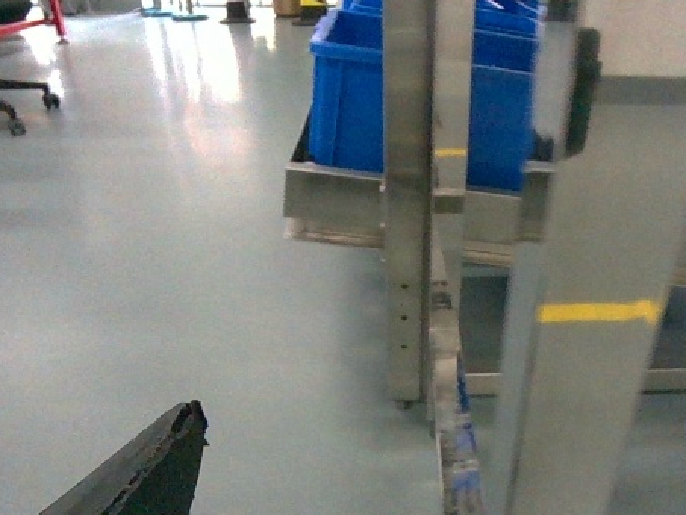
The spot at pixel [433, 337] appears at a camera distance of 0.747 metres.
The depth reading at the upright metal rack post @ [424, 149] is 0.711 metres.
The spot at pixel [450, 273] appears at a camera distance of 0.733 metres.
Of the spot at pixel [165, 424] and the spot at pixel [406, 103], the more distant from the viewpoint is the spot at pixel [406, 103].
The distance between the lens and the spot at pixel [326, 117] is 0.815 metres.
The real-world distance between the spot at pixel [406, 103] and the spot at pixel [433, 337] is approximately 0.280 metres.
